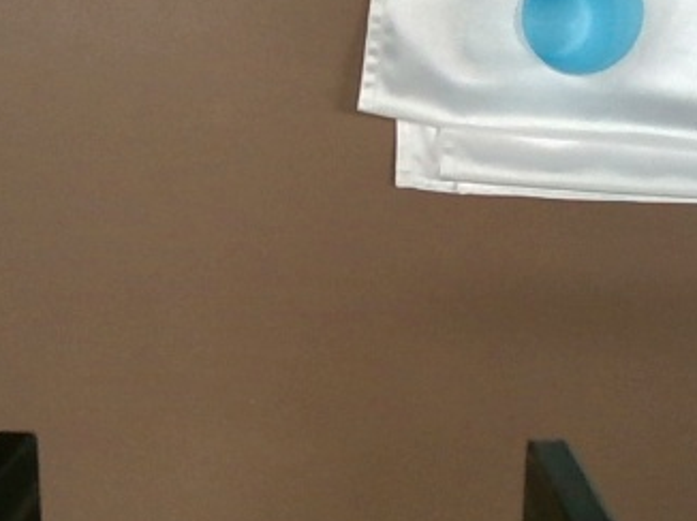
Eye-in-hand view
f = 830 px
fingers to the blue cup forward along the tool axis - 37.1 cm
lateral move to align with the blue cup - Right: 17.5 cm
